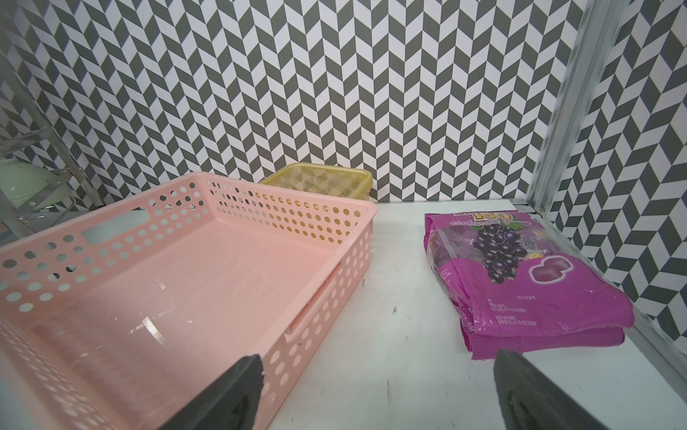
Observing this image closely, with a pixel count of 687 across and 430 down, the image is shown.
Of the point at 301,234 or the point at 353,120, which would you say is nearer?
the point at 301,234

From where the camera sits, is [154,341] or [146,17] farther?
[146,17]

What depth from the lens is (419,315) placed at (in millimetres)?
256

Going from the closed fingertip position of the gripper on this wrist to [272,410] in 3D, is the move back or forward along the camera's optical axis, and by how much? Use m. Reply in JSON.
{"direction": "forward", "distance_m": 0.086}

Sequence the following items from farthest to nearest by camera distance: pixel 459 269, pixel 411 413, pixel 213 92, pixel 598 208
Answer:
pixel 213 92
pixel 598 208
pixel 459 269
pixel 411 413

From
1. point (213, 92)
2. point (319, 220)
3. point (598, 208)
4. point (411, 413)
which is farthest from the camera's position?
point (213, 92)

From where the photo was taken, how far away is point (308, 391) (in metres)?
0.20

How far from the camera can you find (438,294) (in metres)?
0.28

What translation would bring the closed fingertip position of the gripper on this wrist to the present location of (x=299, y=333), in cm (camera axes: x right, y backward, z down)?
(-4.1, -8.0, 2.6)

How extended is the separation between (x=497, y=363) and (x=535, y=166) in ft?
1.56

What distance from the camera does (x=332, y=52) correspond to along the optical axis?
0.38 m

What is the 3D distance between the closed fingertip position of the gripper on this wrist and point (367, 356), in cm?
14.6

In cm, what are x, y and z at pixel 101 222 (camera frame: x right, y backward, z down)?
(-29.7, -28.8, 0.4)

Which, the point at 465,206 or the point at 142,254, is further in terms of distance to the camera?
the point at 465,206

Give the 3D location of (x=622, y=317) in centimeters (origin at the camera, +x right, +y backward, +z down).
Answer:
(19.5, -17.1, 6.5)

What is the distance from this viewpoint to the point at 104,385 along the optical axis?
207 millimetres

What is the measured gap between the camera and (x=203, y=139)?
1.538 ft

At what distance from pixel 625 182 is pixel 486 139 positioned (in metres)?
0.18

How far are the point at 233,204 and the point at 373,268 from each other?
0.782ft

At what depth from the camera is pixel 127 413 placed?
0.19m

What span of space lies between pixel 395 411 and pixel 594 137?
0.44 meters

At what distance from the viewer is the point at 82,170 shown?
1.714ft

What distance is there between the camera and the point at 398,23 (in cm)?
35.6

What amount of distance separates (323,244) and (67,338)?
0.28 m

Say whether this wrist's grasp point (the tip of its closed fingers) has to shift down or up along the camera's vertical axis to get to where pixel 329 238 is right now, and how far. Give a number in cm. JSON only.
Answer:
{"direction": "up", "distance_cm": 2.7}

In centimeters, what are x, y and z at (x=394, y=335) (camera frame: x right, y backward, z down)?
(4.5, -23.9, 10.8)

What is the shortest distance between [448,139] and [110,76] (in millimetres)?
611
